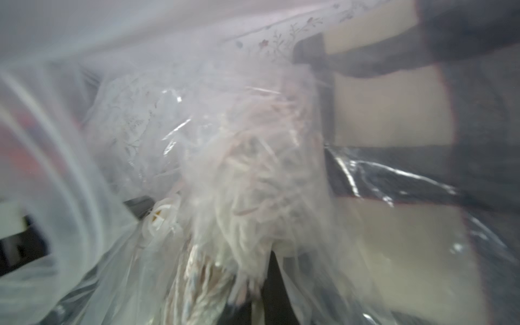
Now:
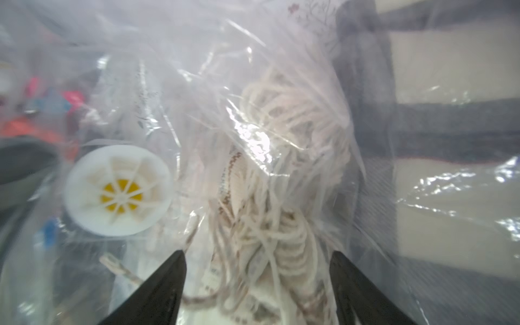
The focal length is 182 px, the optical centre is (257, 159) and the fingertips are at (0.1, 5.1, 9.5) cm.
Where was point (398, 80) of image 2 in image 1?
[337, 123]
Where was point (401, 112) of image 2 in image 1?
[338, 154]
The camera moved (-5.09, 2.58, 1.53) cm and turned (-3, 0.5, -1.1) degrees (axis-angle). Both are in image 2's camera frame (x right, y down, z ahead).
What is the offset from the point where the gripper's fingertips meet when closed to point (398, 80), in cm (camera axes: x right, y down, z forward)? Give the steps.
Same point in image 1: (337, 123)
Lens distortion: small
Corrected for the turn = (337, 123) rotated by (3, -0.5, 1.1) degrees = (337, 115)
Shift in x = 337 - 398 = -61 px
Pixels from centre = 337 - 257 = 80 px
Depth = (focal length * move right - pixels from centre * move ahead) / shift = (182 * (-5.09) - 80 * 1.53) / (-61) = (-926.38 - 122.4) / (-61) = -1048.78 / (-61) = 17.2 cm
Right of the camera: about 13.4 cm
Down from the camera: about -7.0 cm
Offset = (right, down, depth) - fingertips = (13.4, -7.0, 17.2) - (0.1, 5.1, 9.5) = (13.3, -12.1, 7.7) cm
Between the fingers? no
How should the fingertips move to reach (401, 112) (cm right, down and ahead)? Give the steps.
Same point in image 1: (338, 154)
Lens distortion: small
Corrected for the turn = (338, 154) rotated by (3, -0.5, 1.1) degrees = (336, 146)
Shift in x = 336 - 401 = -65 px
Pixels from centre = 336 - 257 = 79 px
Depth = (focal length * move right - pixels from centre * move ahead) / shift = (182 * (-5.09) - 79 * 1.53) / (-65) = (-926.38 - 120.87) / (-65) = -1047.25 / (-65) = 16.1 cm
Right of the camera: about 12.7 cm
Down from the camera: about -3.9 cm
Offset = (right, down, depth) - fingertips = (12.7, -3.9, 16.1) - (0.1, 5.1, 9.5) = (12.6, -9.0, 6.6) cm
Between the fingers? no
